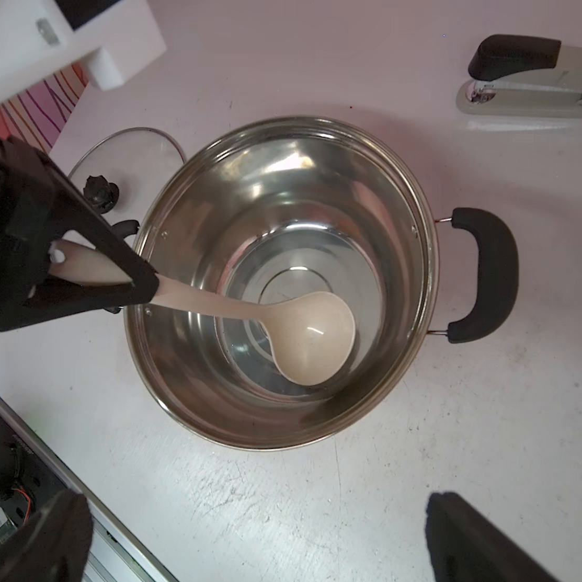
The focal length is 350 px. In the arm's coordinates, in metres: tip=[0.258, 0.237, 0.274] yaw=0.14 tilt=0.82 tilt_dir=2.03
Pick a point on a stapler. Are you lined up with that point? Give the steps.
Stapler: at (537, 77)
Going straight down, the gripper lands at: (352, 455)
Error right in the image ≈ 0.189 m
Error up in the image ≈ 0.309 m
Image right, in the arm's axes = (cos(yaw), sin(yaw)) = (cos(0.14), sin(0.14)) = (0.990, 0.140)
Image up, in the arm's axes = (-sin(yaw), cos(yaw)) = (-0.140, 0.990)
Move = error right × image right + error up × image up = 0.189 × (0.990, 0.140) + 0.309 × (-0.140, 0.990) = (0.144, 0.332) m
Target = tip + move = (0.258, 0.237) + (0.144, 0.332) = (0.402, 0.569) m
Length of the move = √(0.144² + 0.332²) = 0.362 m
Lined up (within 0.02 m)? 0.362 ≥ 0.02, so no
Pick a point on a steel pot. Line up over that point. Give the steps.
Steel pot: at (293, 210)
Going straight down, the gripper lands at: (352, 455)
Error right in the image ≈ -0.046 m
Error up in the image ≈ 0.238 m
Image right, in the arm's axes = (cos(yaw), sin(yaw)) = (cos(0.14), sin(0.14)) = (0.990, 0.140)
Image up, in the arm's axes = (-sin(yaw), cos(yaw)) = (-0.140, 0.990)
Move = error right × image right + error up × image up = -0.046 × (0.990, 0.140) + 0.238 × (-0.140, 0.990) = (-0.079, 0.229) m
Target = tip + move = (0.258, 0.237) + (-0.079, 0.229) = (0.179, 0.466) m
Length of the move = √((-0.079)² + 0.229²) = 0.242 m
Lined up already (within 0.02 m)? 0.242 ≥ 0.02, so no
